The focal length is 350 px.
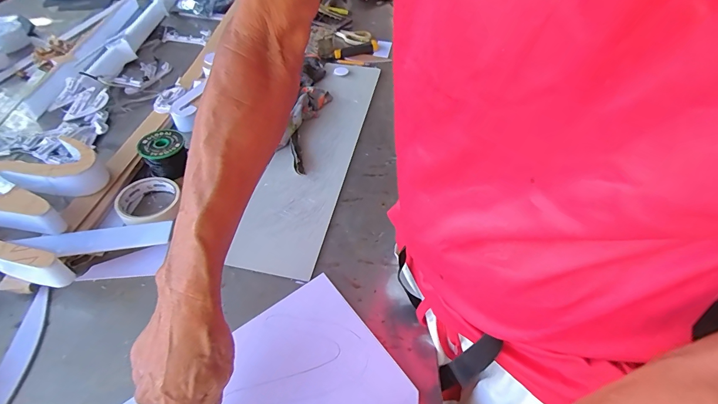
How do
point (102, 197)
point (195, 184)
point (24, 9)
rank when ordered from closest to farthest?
point (195, 184)
point (102, 197)
point (24, 9)

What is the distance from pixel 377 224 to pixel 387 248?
45 millimetres

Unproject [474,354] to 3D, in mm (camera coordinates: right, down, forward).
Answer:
(104, 138, 320)

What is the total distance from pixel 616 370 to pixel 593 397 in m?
0.093

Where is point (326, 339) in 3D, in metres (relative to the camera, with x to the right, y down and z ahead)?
(-0.039, 0.163, 0.417)

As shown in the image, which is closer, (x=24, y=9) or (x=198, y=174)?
(x=198, y=174)

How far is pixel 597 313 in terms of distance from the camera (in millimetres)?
241

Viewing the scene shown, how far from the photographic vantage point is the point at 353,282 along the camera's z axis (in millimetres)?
481

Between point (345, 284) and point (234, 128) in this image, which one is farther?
point (345, 284)

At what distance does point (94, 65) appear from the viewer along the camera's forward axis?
754mm

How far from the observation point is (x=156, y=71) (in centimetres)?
83.3

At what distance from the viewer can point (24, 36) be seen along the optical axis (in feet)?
2.942

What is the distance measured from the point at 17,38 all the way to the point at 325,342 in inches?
43.56

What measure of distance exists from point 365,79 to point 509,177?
696 mm

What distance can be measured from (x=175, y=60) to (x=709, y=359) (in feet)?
3.373

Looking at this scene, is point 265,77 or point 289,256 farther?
point 289,256

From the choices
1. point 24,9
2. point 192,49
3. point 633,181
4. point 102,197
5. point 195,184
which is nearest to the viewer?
point 633,181

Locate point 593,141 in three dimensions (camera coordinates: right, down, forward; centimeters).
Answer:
(11.1, -2.9, 17.0)

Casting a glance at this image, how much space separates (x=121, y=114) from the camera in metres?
0.707

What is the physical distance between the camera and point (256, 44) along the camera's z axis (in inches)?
11.93

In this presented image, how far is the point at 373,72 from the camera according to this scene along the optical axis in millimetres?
876

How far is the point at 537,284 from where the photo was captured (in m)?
0.245

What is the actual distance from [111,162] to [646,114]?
2.251 ft
